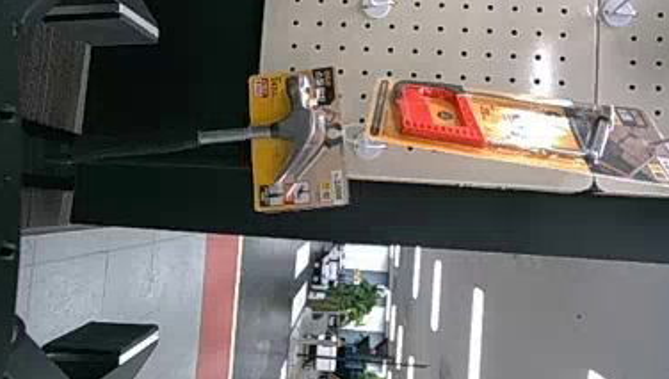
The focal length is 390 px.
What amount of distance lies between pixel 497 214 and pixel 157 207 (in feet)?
1.379

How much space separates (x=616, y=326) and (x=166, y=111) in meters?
2.887

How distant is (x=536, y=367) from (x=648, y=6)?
314.9 cm

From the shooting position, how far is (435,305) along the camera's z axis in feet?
14.244

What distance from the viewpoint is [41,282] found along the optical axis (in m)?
1.311

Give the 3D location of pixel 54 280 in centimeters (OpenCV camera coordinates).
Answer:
(-97.4, 31.6, 136.4)

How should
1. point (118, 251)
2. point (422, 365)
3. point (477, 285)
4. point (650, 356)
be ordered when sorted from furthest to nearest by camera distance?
point (422, 365), point (477, 285), point (650, 356), point (118, 251)

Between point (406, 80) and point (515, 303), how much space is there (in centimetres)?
336.8

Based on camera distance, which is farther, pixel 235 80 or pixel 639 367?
pixel 639 367

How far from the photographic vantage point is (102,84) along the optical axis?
0.511m

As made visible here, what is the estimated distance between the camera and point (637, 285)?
230.2cm

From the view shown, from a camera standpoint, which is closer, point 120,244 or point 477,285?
point 120,244

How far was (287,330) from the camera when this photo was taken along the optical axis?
4593 millimetres

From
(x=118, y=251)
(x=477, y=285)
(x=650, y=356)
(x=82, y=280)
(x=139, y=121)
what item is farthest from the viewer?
(x=477, y=285)

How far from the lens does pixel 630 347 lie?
7.481 ft

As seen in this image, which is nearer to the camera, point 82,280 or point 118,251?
point 82,280

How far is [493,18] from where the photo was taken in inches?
17.66

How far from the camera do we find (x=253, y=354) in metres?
3.478

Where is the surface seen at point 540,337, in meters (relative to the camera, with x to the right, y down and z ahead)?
(1.575, 1.133, 2.925)

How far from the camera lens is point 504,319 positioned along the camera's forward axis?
333.4 centimetres

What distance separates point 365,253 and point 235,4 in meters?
5.684

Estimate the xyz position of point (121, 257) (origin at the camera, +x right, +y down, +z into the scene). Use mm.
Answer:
(-960, 306, 1768)

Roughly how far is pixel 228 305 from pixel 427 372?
257.2 cm
